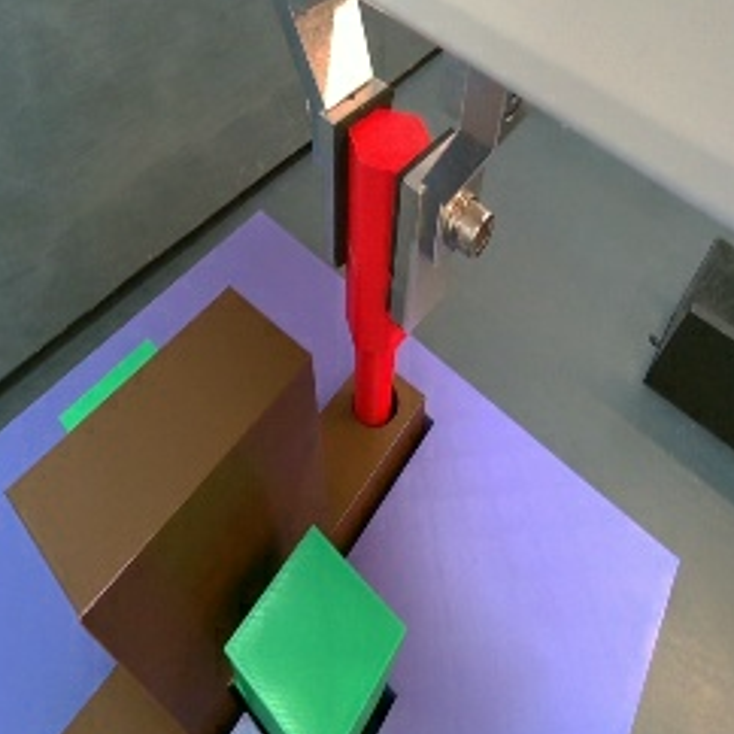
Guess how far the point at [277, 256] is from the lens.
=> Depth: 246 mm.
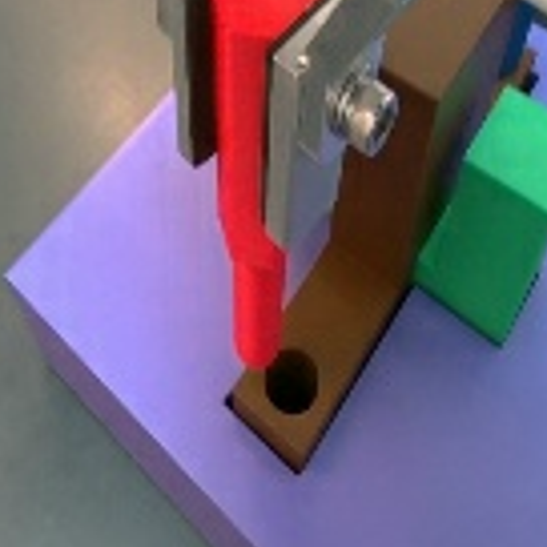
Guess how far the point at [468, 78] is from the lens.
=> Depth: 194 mm.
